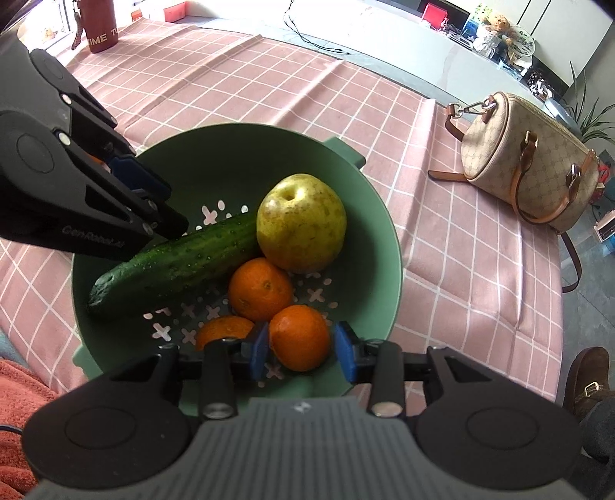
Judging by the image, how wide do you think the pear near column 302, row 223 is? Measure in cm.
5.8cm
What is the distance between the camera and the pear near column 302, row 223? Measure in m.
0.166m
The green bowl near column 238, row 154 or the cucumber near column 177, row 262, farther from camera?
the green bowl
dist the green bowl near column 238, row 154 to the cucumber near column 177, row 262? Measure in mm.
96mm
